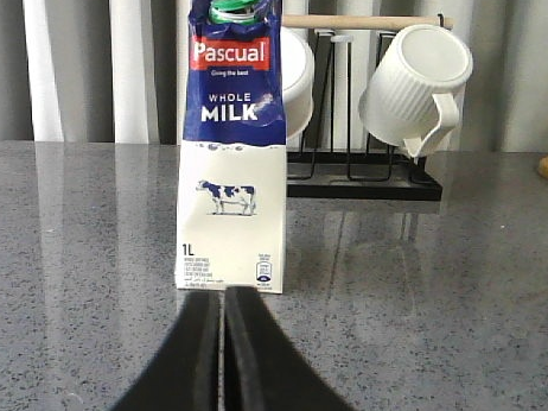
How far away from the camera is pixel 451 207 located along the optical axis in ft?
1.94

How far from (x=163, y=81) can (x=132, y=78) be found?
42 mm

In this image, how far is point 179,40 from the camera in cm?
72.8

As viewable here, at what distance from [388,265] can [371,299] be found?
0.06 m

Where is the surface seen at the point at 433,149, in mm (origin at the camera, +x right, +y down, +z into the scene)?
(154, -55, 576)

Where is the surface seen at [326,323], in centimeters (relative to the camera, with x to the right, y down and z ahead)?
(3.3, 7.5, 38.0)

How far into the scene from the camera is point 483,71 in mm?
790

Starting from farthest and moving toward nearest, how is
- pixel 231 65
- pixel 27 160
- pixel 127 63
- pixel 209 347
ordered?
pixel 127 63
pixel 27 160
pixel 231 65
pixel 209 347

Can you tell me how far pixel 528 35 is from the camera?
0.77 meters

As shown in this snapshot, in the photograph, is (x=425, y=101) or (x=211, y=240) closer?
(x=211, y=240)

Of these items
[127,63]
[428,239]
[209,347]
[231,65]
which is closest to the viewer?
[209,347]

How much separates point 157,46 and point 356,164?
0.30 metres

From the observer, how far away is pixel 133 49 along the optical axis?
718mm

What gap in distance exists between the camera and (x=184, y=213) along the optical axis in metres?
0.38

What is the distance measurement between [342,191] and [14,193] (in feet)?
1.09

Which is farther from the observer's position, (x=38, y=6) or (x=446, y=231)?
(x=38, y=6)

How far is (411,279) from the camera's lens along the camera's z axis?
0.44m

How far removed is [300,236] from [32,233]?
0.23m

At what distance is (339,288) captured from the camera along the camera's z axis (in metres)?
0.42

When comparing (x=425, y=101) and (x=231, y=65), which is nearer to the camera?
(x=231, y=65)

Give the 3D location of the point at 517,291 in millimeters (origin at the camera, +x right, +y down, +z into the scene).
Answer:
(173, 61, 434)

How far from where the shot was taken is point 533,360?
355 millimetres

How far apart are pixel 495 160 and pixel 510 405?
0.50 m
